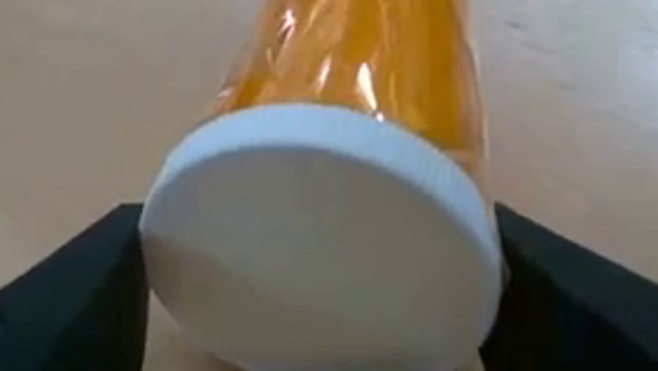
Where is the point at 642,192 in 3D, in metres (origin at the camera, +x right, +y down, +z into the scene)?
(0.057, 0.001, 0.145)

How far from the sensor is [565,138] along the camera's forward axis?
154mm

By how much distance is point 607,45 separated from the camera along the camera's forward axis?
0.584ft

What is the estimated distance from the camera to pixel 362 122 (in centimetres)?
8.4

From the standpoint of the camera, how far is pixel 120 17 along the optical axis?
17.7cm

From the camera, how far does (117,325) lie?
8.1 centimetres

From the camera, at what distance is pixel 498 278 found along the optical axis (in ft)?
0.30

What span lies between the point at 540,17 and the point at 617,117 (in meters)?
0.04

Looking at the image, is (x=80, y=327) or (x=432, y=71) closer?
(x=80, y=327)

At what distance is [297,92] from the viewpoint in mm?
95

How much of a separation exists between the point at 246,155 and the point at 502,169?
0.253ft

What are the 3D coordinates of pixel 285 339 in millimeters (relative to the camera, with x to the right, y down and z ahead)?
(-6, 20, 100)

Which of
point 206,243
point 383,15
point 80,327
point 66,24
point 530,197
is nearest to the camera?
point 80,327

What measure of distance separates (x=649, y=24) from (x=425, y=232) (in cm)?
12.6

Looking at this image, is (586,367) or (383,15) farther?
(383,15)

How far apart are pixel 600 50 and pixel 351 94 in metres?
0.10

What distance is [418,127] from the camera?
9.7 cm

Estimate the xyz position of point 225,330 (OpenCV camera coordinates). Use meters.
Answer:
(-0.014, 0.019, 0.101)

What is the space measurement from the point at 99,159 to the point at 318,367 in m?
0.07

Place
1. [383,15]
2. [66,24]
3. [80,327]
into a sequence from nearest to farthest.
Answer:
[80,327]
[383,15]
[66,24]

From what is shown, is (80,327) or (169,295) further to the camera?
(169,295)

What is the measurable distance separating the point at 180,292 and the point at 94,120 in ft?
0.22

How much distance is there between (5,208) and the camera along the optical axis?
13.3cm
